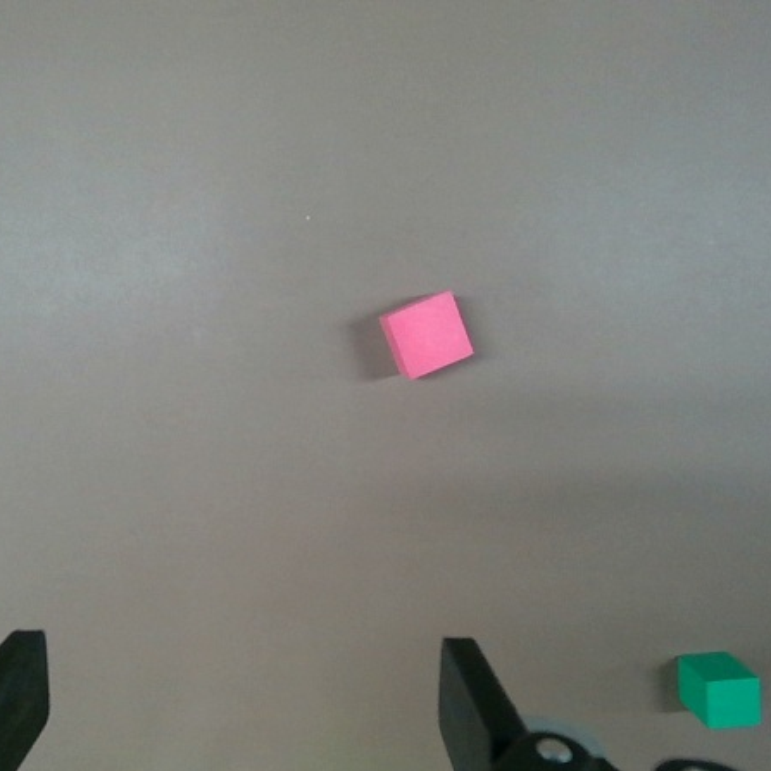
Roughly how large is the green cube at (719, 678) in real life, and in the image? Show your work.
Physical size ~ 7.0 cm
Opposite edges: (719, 652), (719, 727)
Size in the image = 727 - 652 = 75 px
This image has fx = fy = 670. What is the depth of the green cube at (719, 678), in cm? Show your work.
Distance from the camera = focal length * physical size / size in the image = 670 * 7.0 / 75 = 62.5 cm
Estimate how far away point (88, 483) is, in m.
0.664
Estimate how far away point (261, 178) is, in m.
0.616
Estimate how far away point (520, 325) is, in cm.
63.0
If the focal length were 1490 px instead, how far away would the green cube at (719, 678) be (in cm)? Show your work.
Distance from the camera = focal length * physical size / size in the image = 1490 * 7.0 / 75 = 139.1 cm
